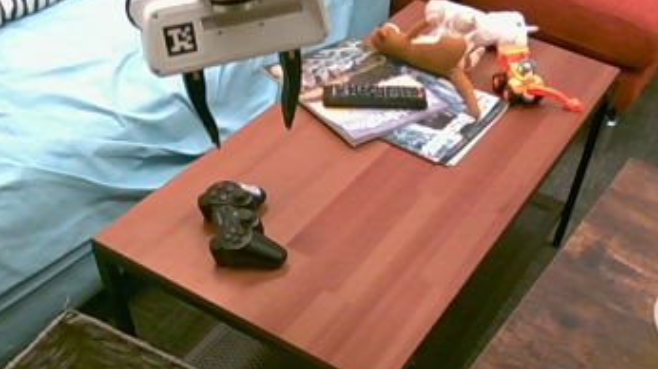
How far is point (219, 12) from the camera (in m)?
0.763
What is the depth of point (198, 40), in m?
0.768
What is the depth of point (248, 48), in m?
0.796
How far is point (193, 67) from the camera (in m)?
0.783
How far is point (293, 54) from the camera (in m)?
0.830
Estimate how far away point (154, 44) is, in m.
0.751
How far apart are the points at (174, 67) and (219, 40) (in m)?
0.055
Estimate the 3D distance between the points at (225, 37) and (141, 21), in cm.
8.3
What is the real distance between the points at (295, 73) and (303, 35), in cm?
4.6
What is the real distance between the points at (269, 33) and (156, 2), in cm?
11.9
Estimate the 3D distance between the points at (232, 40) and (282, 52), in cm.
6.1
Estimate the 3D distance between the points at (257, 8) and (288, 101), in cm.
11.5
